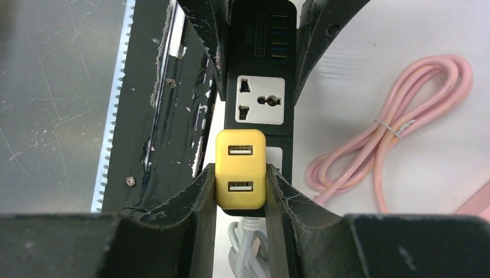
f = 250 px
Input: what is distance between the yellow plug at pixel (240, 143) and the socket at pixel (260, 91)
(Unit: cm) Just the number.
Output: 6
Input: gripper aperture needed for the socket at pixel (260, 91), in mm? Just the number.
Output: 34
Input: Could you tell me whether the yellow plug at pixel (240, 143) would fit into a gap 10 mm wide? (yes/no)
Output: No
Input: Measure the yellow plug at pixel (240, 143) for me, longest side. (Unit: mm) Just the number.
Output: 40
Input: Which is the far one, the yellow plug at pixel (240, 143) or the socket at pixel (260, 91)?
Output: socket
